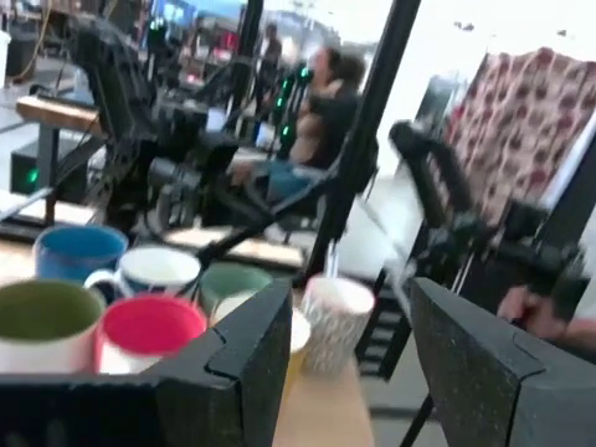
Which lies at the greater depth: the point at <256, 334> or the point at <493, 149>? The point at <493, 149>
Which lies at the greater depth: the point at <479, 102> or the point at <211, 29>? The point at <211, 29>
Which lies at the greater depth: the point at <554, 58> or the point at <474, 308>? The point at <554, 58>
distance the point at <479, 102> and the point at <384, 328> 2.6m
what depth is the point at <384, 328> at 0.8m
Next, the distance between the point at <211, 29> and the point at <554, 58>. 2.7m
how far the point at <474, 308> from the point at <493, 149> 3.0m
